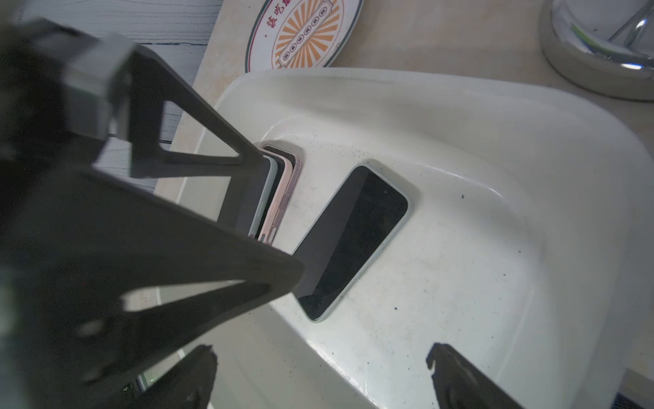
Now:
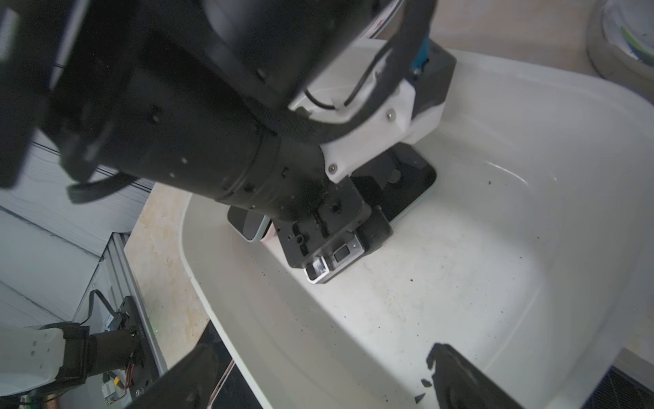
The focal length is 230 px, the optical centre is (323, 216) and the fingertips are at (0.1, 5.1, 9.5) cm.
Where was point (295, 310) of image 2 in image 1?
[282, 350]
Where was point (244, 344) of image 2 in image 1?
[222, 392]
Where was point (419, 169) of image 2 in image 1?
[391, 197]
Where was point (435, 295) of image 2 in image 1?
[421, 323]
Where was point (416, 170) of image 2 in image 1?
[388, 198]
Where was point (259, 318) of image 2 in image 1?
[243, 365]
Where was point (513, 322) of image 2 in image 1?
[506, 347]
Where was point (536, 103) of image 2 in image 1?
[492, 116]
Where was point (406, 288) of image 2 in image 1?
[391, 317]
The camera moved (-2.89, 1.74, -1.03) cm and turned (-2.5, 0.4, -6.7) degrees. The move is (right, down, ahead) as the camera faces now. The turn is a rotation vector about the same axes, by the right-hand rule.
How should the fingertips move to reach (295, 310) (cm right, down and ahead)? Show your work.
In image 1: (282, 350)
Lens distortion: small
Without the rotation = (282, 350) rotated by (2.5, -0.4, 6.7) degrees = (267, 331)
Disparity in x = 267 - 295 = -28 px
Pixels from centre = 267 - 323 = -56 px
Depth = (focal length · move right - pixels from centre · move ahead) / disparity = (230 · (-2.89) - (-56) · (-1.03)) / (-28) = (-664.7 - 57.68) / (-28) = -722.38 / (-28) = 25.8 cm
Right of the camera ≈ -3.1 cm
Down from the camera ≈ 9.8 cm
Offset = (right, down, depth) - fingertips = (-3.1, 9.8, 25.8) - (0.1, 5.1, 9.5) = (-3.2, 4.7, 16.3) cm
Between the fingers? no
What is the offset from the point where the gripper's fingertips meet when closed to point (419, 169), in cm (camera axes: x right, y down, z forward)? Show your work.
In image 1: (391, 197)
Lens distortion: small
Without the rotation = (391, 197) rotated by (2.5, -0.4, 6.7) degrees = (392, 195)
Disparity in x = 392 - 419 = -27 px
Pixels from centre = 392 - 323 = 69 px
Depth = (focal length · move right - pixels from centre · move ahead) / disparity = (230 · (-2.89) - 69 · (-1.03)) / (-27) = (-664.7 - (-71.07)) / (-27) = -593.63 / (-27) = 22.0 cm
Right of the camera ≈ 9.2 cm
Down from the camera ≈ -4.2 cm
Offset = (right, down, depth) - fingertips = (9.2, -4.2, 22.0) - (0.1, 5.1, 9.5) = (9.1, -9.3, 12.5) cm
Between the fingers? no
